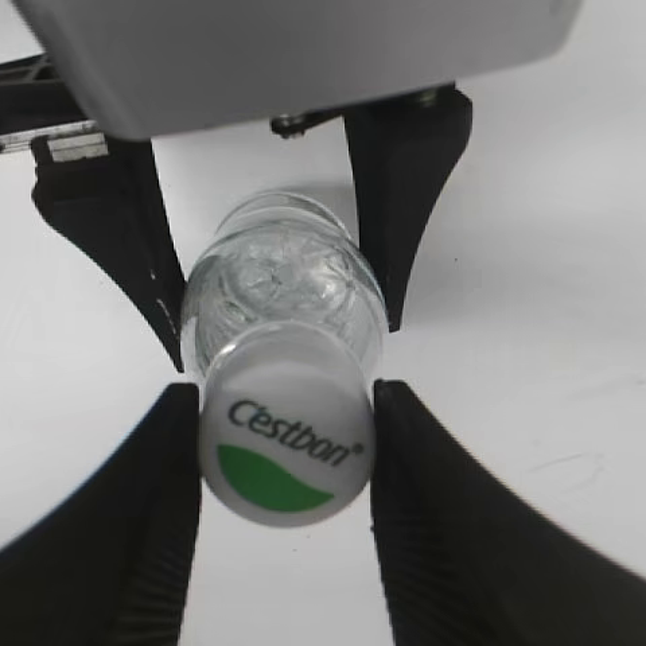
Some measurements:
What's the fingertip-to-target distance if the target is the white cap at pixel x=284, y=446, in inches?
Looks like 0.5 in.
